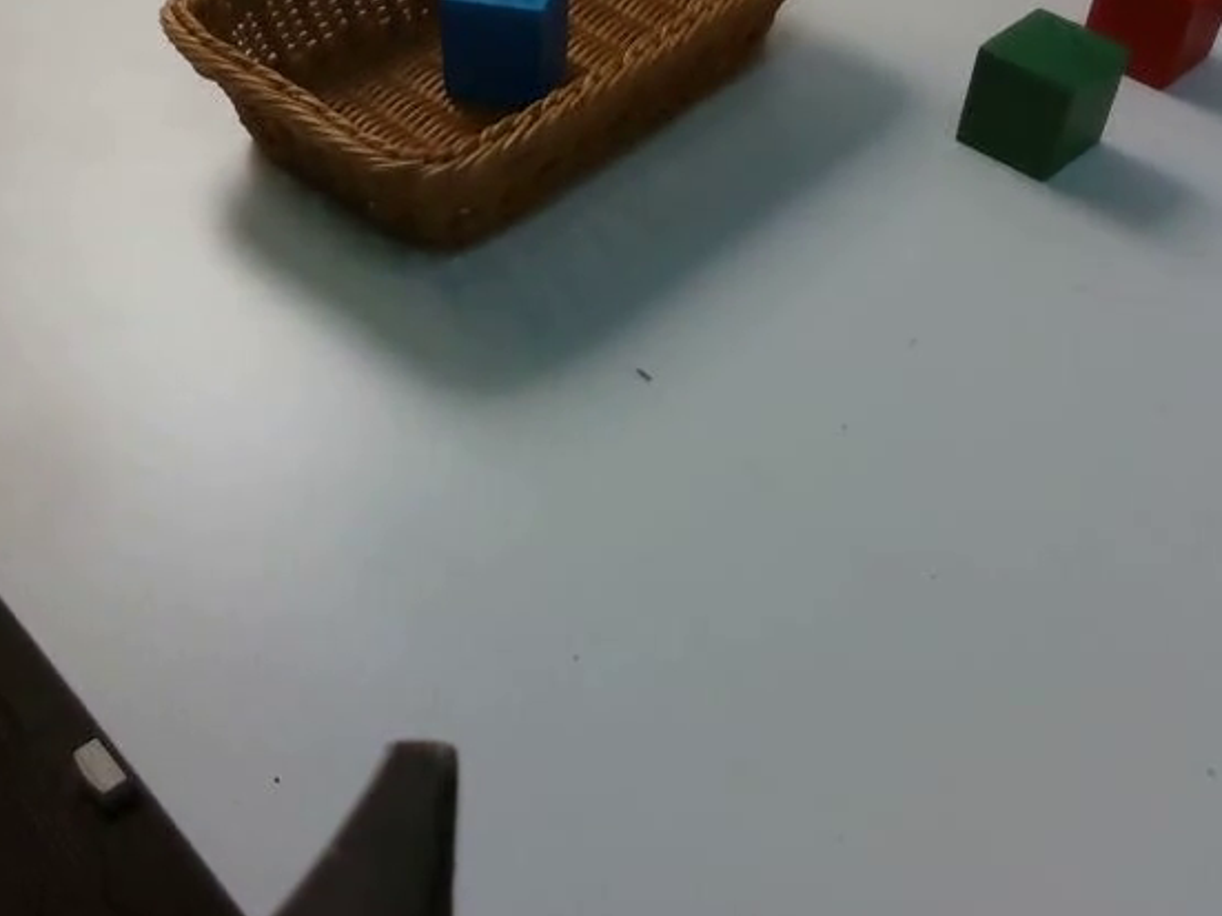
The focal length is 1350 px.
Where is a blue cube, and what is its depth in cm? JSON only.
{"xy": [504, 1], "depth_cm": 62.0}
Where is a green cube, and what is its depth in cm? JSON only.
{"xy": [1047, 78], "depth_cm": 60.2}
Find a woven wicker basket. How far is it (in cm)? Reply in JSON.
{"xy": [318, 27], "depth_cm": 67.4}
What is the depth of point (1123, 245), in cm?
60.3
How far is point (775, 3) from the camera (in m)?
0.65
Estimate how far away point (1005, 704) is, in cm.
44.7
